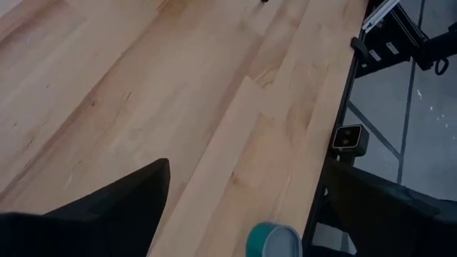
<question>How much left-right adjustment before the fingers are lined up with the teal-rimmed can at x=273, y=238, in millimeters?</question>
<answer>43 millimeters right, roughly.</answer>
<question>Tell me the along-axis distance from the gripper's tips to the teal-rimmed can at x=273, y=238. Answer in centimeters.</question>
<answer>12.4 centimeters ahead.</answer>
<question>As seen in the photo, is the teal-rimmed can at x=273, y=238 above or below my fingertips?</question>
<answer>The teal-rimmed can at x=273, y=238 appears below the fingertips in the photo.</answer>
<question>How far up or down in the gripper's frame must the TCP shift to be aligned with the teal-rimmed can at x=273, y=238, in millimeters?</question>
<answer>It's 166 millimeters down.</answer>
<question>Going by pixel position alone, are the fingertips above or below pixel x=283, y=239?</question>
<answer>The fingertips appear above pixel x=283, y=239 in the photo.</answer>
